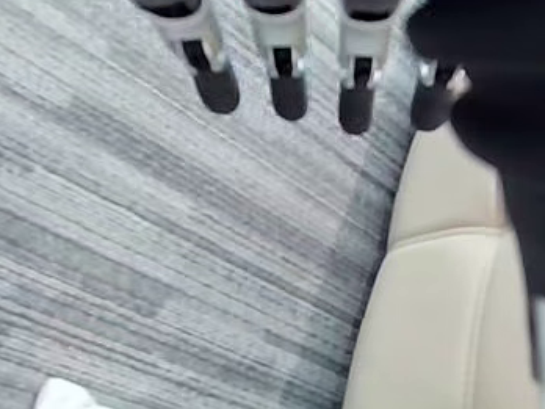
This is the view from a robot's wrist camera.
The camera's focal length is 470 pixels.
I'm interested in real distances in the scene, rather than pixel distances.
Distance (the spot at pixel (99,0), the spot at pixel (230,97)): 38.4 centimeters
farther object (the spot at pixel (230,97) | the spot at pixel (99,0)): The spot at pixel (99,0)
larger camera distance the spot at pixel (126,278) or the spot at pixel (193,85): The spot at pixel (193,85)
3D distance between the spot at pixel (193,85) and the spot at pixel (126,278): 21.1 centimeters
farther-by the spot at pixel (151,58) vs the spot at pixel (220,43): 36.0 centimeters
